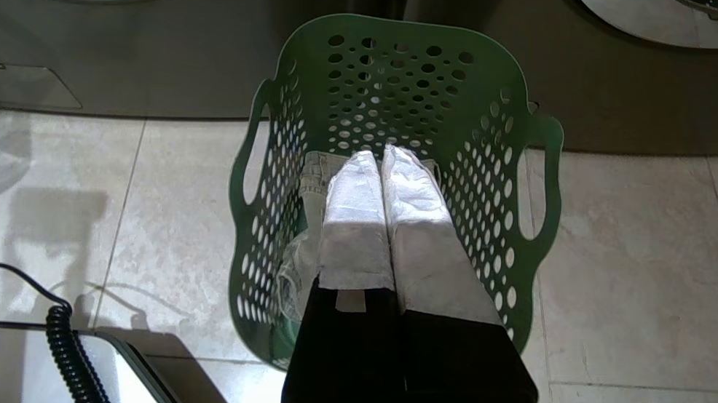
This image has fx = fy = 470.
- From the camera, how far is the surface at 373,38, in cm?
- About 54.2 cm
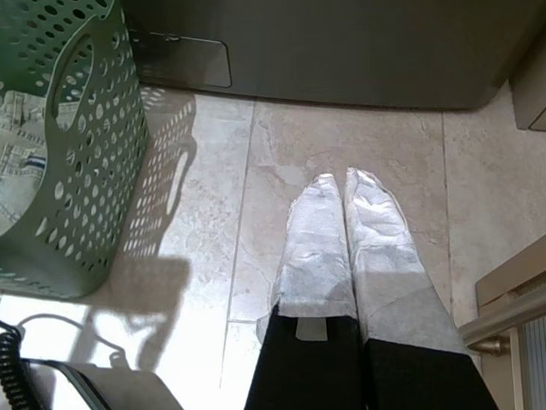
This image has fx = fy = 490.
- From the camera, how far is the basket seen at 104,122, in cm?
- About 57.7 cm
